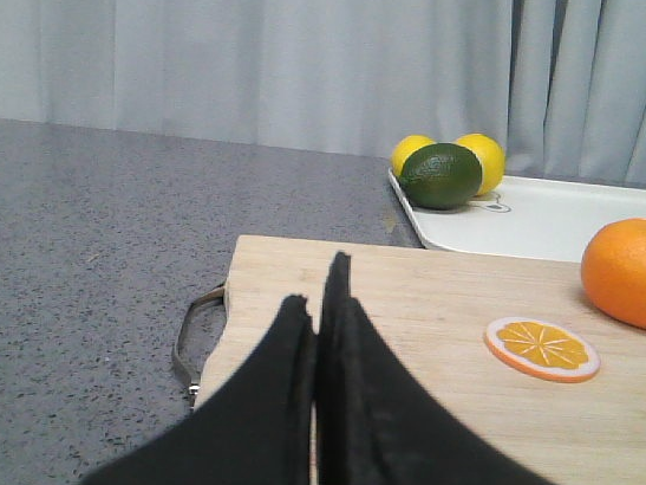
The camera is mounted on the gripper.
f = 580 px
I'd like the distance from the camera to the point at (313, 136). Answer in a sentence.
=> It's 765mm away.
Compute the depth of the point at (520, 172) in camera coordinates. Tell me briefly.
=> 796mm or so.
Depth estimate for the point at (232, 60), please. Answer in a sentence.
=> I'd estimate 716mm.
how far is it the point at (313, 136) to the point at (2, 12)
Answer in a sentence.
=> I'd say 396mm.
900mm — is the point at (38, 258) closer than that to the camera?
=> yep
How far does the point at (232, 60) sit from the point at (520, 172)? Tell me briefly.
=> About 415mm apart.
Need to know if the point at (66, 92) is further from the camera than the point at (488, 252).
=> yep
For this image, determine the depth of the point at (2, 12). Tell me briefly.
=> Somewhere near 671mm.
